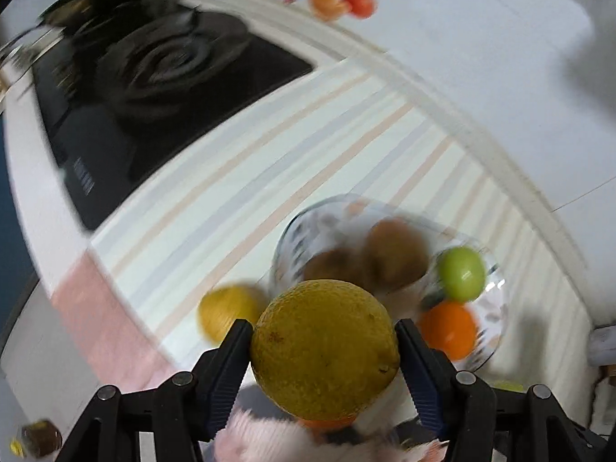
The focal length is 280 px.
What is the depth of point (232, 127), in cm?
31.5
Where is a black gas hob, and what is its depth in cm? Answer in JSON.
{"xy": [112, 129], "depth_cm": 27.9}
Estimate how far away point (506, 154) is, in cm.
33.8
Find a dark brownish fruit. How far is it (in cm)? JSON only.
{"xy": [396, 258], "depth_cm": 23.4}
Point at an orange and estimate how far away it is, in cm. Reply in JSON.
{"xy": [446, 327], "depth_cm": 23.7}
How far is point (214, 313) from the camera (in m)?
0.209
